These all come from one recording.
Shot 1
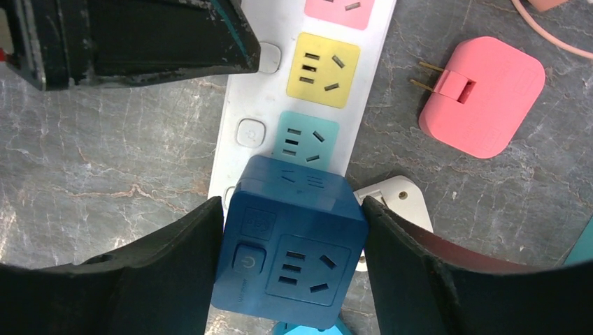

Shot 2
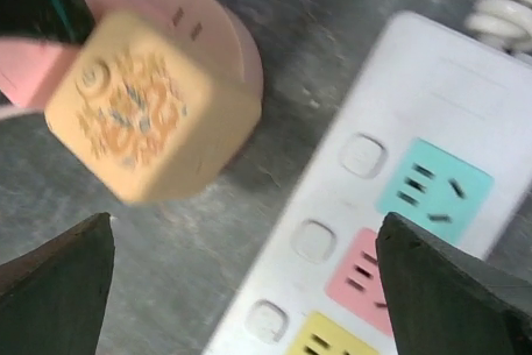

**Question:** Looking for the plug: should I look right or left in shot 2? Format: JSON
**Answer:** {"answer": "left"}

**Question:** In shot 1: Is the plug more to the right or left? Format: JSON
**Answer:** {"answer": "right"}

